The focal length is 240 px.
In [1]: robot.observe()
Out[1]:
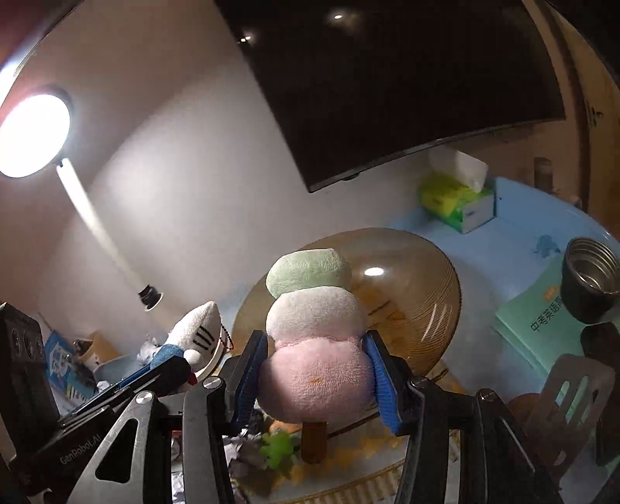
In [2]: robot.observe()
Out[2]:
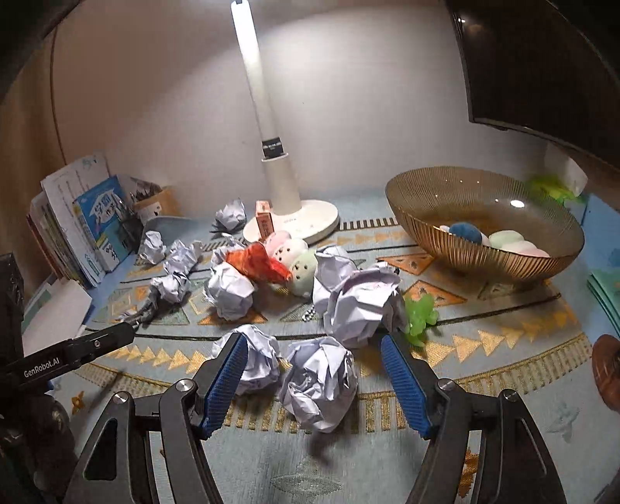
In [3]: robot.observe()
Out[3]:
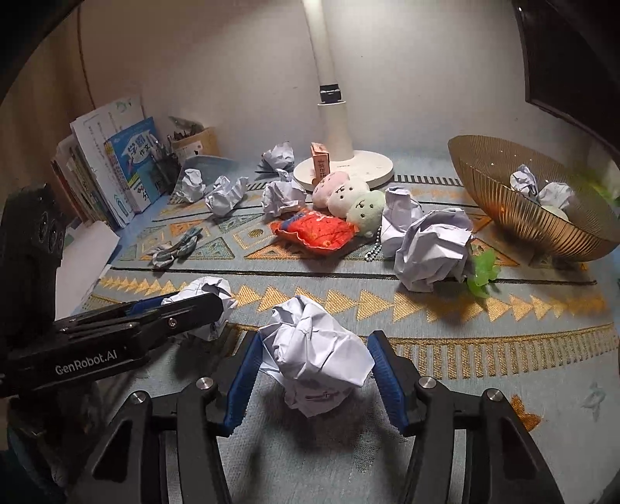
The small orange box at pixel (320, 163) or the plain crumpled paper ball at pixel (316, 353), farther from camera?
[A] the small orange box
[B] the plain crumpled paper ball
A
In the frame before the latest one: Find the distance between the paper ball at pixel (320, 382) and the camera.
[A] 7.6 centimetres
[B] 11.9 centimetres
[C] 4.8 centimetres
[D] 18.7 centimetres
B
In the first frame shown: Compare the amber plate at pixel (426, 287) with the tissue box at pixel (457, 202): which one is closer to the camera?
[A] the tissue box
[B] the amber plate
B
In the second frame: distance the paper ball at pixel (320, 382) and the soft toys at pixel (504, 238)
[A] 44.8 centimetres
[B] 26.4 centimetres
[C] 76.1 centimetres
B
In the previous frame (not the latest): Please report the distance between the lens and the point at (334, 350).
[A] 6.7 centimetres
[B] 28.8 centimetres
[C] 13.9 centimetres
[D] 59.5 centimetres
C
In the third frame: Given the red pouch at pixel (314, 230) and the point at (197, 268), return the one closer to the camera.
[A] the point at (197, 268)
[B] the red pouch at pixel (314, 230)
B
